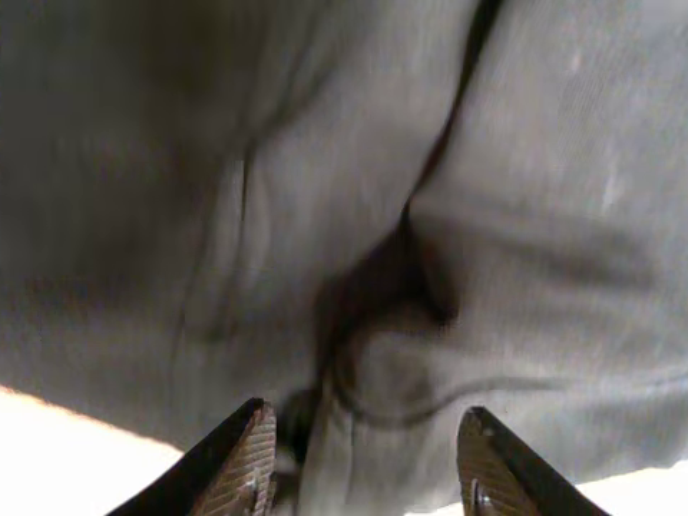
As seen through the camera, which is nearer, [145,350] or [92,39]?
[92,39]

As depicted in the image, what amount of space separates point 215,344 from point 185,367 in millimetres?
12

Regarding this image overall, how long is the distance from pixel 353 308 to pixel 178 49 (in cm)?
7.6

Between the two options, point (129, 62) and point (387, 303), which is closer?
point (129, 62)

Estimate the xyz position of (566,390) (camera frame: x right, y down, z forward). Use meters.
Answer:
(0.073, 0.043, 0.148)

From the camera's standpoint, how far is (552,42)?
0.106 m

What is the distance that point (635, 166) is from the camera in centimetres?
12.4

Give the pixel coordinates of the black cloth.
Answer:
(383, 357)

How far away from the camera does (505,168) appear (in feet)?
0.389

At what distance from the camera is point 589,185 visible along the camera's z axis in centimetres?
12.4

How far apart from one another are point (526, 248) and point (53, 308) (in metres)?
0.127

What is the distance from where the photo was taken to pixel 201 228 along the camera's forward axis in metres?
0.118

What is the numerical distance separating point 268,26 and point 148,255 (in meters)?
0.063

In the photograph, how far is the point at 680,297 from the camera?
0.464ft

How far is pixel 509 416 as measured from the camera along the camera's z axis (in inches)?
5.85

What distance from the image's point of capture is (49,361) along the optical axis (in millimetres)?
128

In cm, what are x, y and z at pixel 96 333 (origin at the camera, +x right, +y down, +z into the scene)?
(-6.5, 2.0, 12.6)
